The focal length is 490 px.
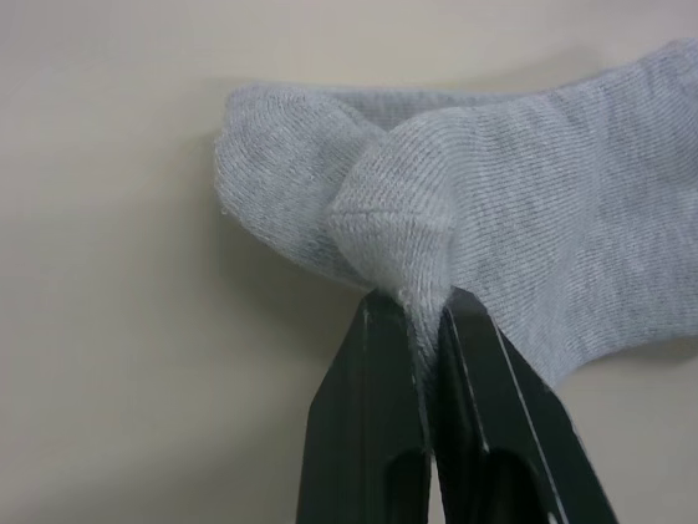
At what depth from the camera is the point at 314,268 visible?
0.101 meters

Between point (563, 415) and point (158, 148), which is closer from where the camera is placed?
point (563, 415)

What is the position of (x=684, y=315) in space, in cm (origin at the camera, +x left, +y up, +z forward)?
(-9.5, -1.5, 13.6)

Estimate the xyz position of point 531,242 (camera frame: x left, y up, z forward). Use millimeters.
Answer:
(-42, 5, 113)

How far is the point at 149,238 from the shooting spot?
11.8cm

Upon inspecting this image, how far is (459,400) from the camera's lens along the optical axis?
0.212ft

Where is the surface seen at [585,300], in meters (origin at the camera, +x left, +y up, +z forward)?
(-0.063, -0.010, 0.130)

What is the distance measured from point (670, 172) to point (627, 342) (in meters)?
0.052

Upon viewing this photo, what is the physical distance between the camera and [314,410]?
2.53 inches

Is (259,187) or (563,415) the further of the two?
(259,187)

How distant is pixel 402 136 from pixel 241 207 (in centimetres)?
3.6

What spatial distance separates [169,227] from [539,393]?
3.61 inches

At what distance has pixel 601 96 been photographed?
0.449 ft

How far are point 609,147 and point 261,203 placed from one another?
9.8 cm

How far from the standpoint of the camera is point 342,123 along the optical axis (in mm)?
111

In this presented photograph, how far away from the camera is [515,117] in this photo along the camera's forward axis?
0.117m

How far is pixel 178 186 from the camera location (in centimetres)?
12.2

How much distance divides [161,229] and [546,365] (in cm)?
10.1

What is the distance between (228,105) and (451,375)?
0.269 feet

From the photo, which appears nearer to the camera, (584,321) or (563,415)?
(563,415)

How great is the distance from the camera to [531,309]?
0.115m
